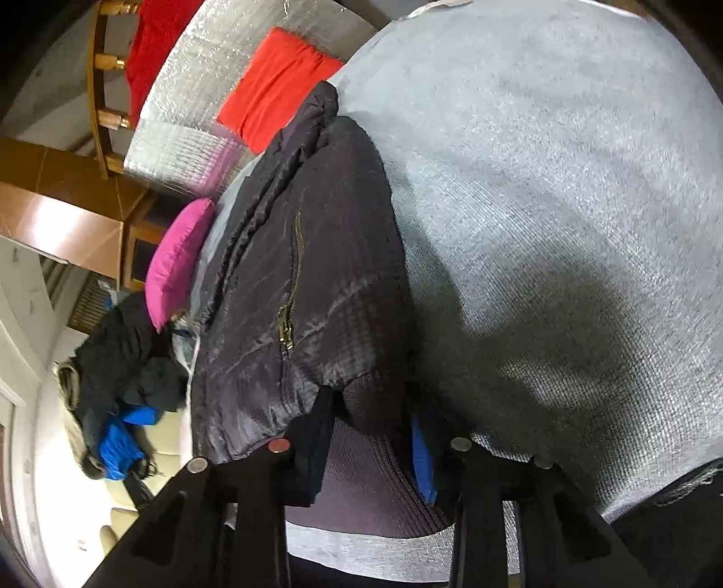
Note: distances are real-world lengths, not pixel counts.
distance between the spot at pixel (166, 367) and the spot at pixel (559, 410) ... 941 mm
the spot at pixel (166, 261) camera distance ... 616 mm
est. distance the spot at pixel (402, 347) to the spot at pixel (568, 369) ... 63 mm
the spot at pixel (559, 410) observed depth ... 70 mm
d(the spot at pixel (268, 489), the spot at pixel (166, 261)) ... 791 mm
range to the spot at pixel (402, 347) ... 108 mm
the spot at pixel (208, 115) depth from viewpoint ... 683 mm
farther from lens, the spot at pixel (166, 367) or the spot at pixel (568, 369) ... the spot at pixel (166, 367)
